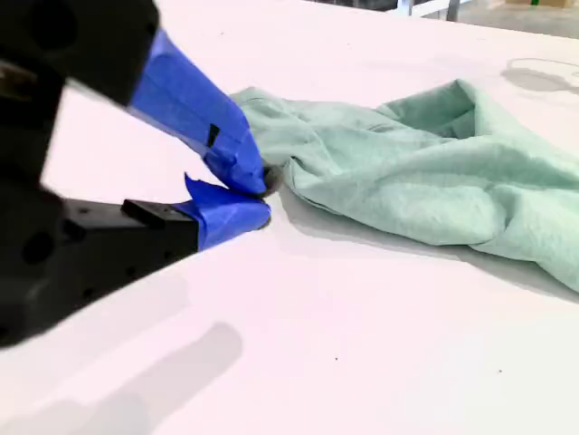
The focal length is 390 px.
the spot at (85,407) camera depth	5.4 inches
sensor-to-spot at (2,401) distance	5.5 inches
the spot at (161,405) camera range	5.4 inches
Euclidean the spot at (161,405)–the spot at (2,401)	2.2 inches
